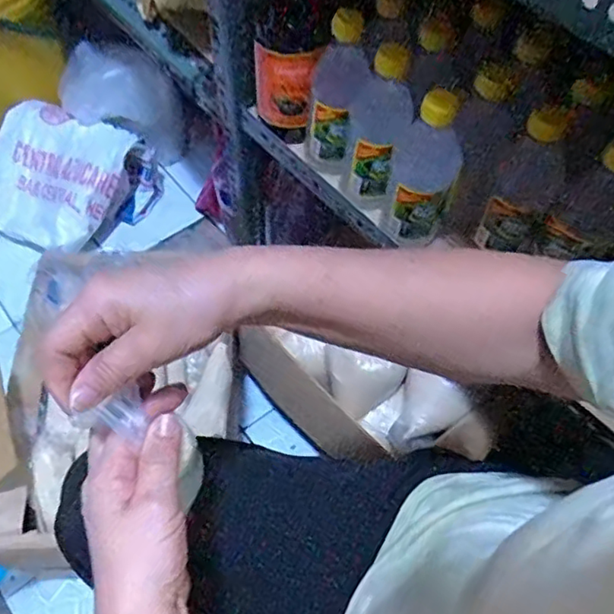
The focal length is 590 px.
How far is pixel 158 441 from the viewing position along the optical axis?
34.6 centimetres

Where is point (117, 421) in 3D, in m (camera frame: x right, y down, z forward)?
(-0.111, 0.067, 0.343)

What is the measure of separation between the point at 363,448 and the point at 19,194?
2.581ft

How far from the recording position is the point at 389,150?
59.5cm

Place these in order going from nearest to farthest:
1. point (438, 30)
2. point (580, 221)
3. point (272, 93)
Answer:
1. point (438, 30)
2. point (580, 221)
3. point (272, 93)

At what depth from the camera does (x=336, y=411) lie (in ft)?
2.56

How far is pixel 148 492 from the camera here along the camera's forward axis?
0.32 meters

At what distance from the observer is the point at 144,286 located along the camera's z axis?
1.038ft

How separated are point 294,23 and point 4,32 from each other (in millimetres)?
691

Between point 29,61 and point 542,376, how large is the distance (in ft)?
3.57

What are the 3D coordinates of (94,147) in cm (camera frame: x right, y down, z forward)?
(-37.7, -28.2, 105.8)

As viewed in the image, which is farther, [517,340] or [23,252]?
[23,252]

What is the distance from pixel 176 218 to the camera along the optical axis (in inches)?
45.90

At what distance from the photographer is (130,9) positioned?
892 mm

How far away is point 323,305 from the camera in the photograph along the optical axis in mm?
337

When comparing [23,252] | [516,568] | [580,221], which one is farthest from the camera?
[23,252]

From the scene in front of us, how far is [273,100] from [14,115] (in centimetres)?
71.3

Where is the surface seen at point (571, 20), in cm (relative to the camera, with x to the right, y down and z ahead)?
(14.9, -16.1, 34.5)

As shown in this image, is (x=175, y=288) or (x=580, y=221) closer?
(x=175, y=288)

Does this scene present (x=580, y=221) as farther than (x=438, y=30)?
Yes

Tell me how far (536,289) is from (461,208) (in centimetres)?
28.0

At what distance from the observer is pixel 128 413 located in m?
0.35

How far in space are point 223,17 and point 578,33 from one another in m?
0.42
